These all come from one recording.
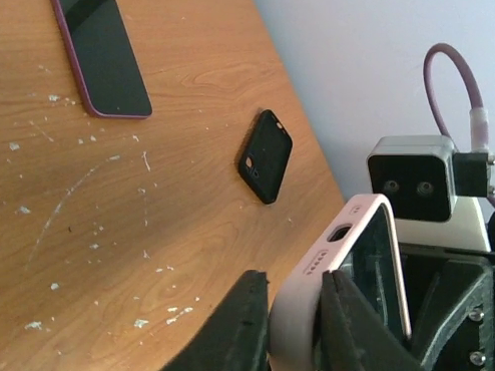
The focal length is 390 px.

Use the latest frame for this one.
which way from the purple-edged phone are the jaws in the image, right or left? right
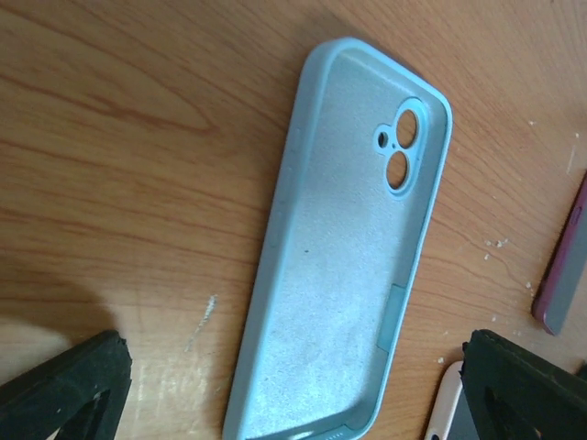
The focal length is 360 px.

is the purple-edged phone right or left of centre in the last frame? right
